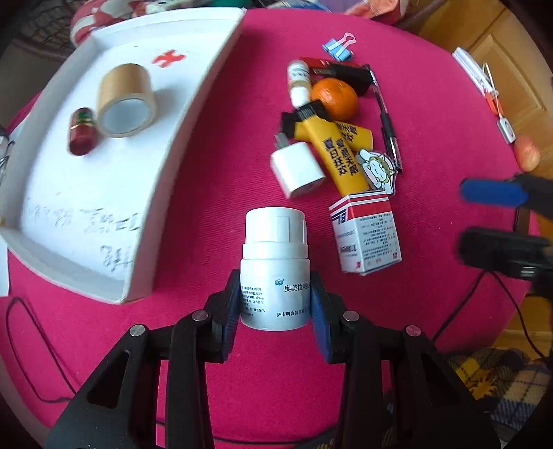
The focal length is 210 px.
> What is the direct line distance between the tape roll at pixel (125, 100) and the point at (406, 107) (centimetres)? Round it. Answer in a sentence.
In the real scene, the tape roll at pixel (125, 100) and the point at (406, 107) are separated by 27 centimetres, point to point.
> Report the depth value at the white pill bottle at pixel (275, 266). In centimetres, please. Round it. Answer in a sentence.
The white pill bottle at pixel (275, 266) lies at roughly 9 centimetres from the camera.
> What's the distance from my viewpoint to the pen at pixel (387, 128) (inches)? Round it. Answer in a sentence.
The pen at pixel (387, 128) is at a depth of 6 inches.
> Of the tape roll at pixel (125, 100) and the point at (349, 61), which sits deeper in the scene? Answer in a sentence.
For the tape roll at pixel (125, 100) versus the point at (349, 61), the deeper object is the point at (349, 61).
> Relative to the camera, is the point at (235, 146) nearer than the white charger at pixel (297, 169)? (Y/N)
N.
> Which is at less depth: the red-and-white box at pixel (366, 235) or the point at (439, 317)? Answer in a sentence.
For the red-and-white box at pixel (366, 235) versus the point at (439, 317), closer to the camera is the red-and-white box at pixel (366, 235).
